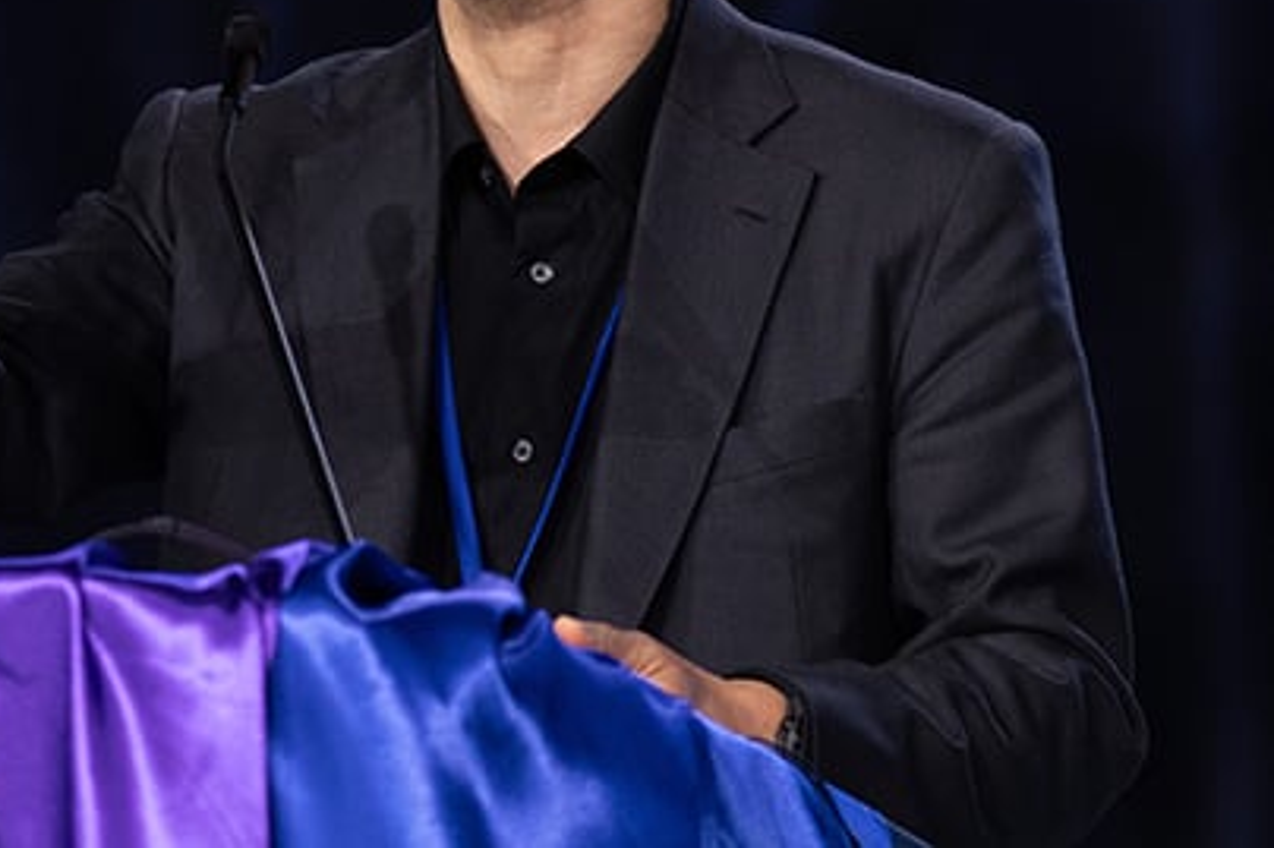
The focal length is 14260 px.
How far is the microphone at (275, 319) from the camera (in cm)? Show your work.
Opposite edges: (245, 11), (338, 541)
True size across the view: about 25.2 cm
Size in pixels = sqrt((338 - 245)^2 + (541 - 11)^2) = 538 px
Distance from the camera = focal length * true size / size in pixels = 14260 * 25.2 / 538 = 667.9 cm
